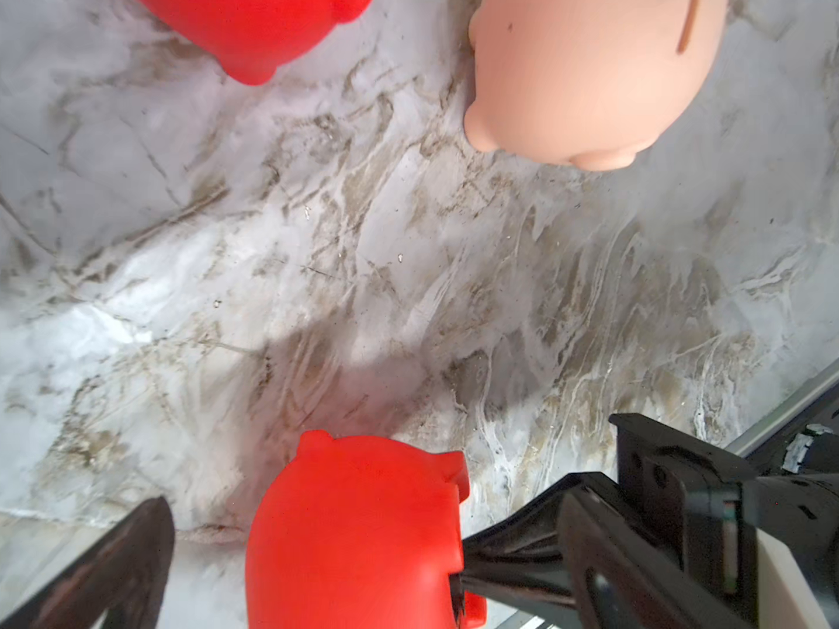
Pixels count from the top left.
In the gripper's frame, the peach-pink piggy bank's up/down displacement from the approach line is 0.11 m up.
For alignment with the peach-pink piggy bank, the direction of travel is right.
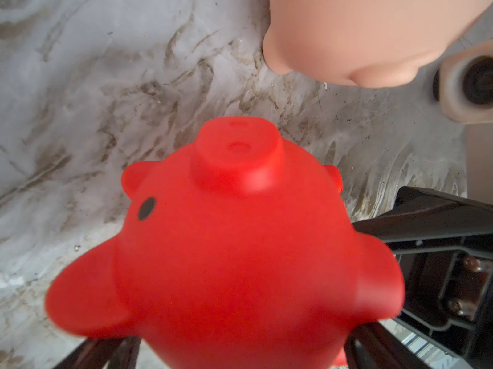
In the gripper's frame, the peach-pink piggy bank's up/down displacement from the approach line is 0.10 m up.
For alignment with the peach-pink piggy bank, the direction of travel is right.
